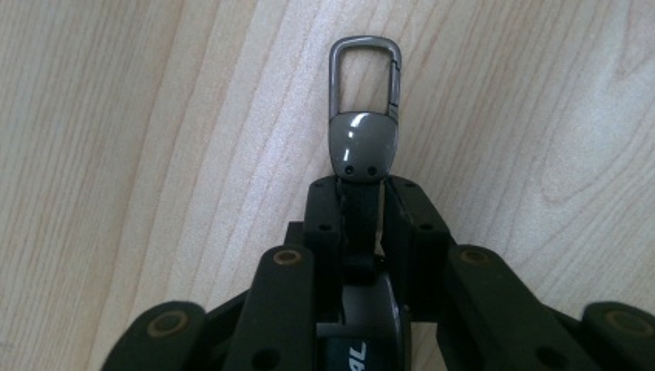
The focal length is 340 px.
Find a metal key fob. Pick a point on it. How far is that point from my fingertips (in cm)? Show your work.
Where the fingertips would meet: pixel (356, 208), depth ≈ 11.4 cm
Metal key fob: pixel (362, 135), depth ≈ 8.4 cm
Forward = object depth − fingertip depth = 8.4 − 11.4 = -3.0 cm
Right of the fingertips ≈ -0.1 cm
Down from the fingertips ≈ -2.0 cm
Straight-line distance = √(forward² + right² + down²) = √((-3.0)² + (-0.1)² + (-2.0)²) = 3.6 cm
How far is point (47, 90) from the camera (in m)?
0.110
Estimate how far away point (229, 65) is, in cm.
10.4
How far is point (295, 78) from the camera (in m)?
0.104
